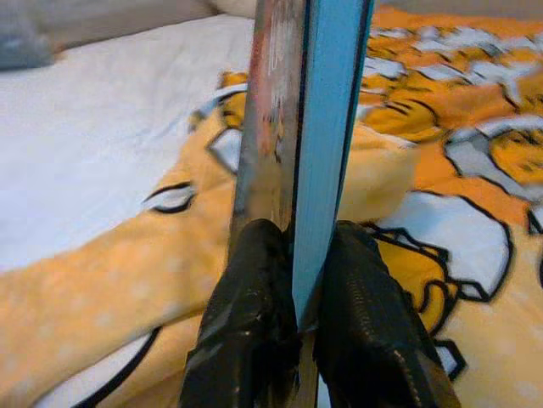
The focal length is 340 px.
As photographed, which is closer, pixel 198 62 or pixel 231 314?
pixel 231 314

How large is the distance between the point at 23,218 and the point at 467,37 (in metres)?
0.95

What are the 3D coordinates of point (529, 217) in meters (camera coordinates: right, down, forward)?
(0.225, 0.014, 0.302)

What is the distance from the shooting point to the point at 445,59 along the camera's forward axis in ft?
2.27

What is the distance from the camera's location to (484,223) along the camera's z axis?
0.30m

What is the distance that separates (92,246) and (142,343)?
0.10 meters

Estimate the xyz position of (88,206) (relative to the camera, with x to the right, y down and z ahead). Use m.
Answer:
(-0.209, 0.007, 0.397)

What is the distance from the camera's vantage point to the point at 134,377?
7.67 inches

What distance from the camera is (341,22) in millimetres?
64

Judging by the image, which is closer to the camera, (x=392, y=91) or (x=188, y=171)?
(x=188, y=171)

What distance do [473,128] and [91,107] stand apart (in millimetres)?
657

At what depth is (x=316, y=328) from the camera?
7.5 cm

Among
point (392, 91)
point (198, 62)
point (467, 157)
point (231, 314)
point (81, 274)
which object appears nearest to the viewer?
point (231, 314)

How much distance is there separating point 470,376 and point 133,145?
1.598 feet

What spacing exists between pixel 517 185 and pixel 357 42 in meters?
0.36

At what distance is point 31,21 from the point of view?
956 mm

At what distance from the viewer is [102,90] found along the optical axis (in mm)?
754

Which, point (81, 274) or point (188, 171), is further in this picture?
point (188, 171)

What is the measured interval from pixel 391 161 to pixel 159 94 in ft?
1.85

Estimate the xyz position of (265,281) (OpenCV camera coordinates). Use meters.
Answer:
(-0.001, 0.015, 0.065)

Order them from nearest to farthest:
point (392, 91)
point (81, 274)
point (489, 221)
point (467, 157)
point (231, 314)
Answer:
1. point (231, 314)
2. point (81, 274)
3. point (489, 221)
4. point (467, 157)
5. point (392, 91)

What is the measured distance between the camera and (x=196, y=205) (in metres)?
0.26

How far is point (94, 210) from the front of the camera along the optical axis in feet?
1.28
